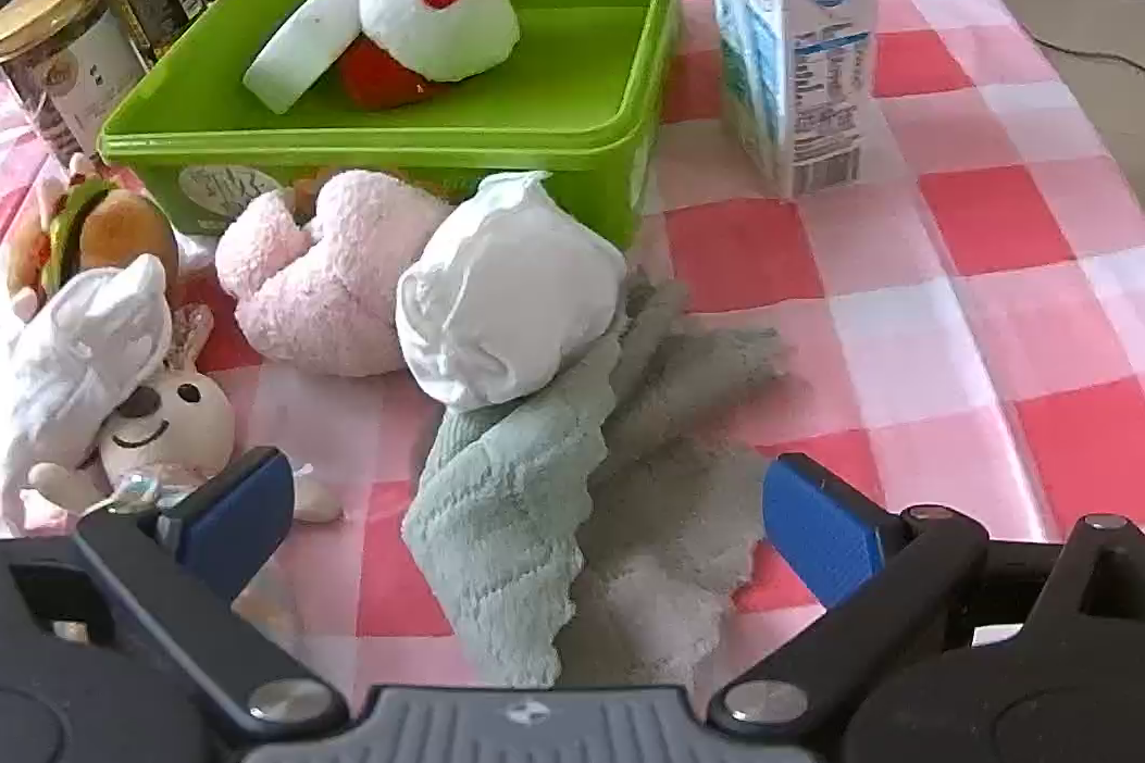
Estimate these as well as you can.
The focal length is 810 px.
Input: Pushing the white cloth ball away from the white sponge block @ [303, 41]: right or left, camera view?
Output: right
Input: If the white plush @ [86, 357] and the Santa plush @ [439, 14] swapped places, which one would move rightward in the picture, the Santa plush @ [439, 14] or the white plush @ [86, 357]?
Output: the white plush
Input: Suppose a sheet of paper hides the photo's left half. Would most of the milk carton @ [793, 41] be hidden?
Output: no
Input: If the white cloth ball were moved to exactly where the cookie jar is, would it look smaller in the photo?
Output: yes
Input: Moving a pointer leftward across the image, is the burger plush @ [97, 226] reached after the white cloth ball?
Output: yes
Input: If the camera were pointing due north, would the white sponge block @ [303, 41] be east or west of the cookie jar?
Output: east
